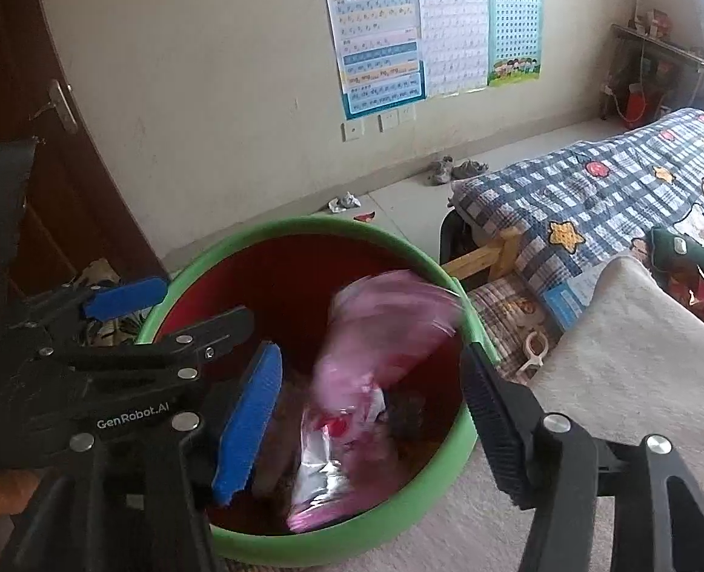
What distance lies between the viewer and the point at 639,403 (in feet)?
0.631

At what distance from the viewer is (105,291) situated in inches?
7.09

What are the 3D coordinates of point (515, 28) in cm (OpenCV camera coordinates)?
(78.3, -123.4, 135.0)

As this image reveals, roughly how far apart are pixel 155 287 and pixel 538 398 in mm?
251

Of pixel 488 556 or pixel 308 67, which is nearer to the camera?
pixel 488 556

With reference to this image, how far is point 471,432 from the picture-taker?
0.165m

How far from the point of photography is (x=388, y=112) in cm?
146.3

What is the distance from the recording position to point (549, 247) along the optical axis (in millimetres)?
708

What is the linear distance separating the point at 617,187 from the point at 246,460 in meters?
1.093

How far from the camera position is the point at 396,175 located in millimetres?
1703

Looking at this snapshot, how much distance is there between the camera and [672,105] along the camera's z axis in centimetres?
152.9

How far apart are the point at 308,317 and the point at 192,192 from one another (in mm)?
1259

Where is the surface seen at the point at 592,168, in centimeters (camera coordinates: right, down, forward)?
(68.5, -32.5, 86.5)

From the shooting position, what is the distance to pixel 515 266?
758 mm

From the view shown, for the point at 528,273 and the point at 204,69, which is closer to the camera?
the point at 528,273

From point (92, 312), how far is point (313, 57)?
132.2 centimetres

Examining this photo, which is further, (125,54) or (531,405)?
(125,54)

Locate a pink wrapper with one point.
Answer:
(369, 371)
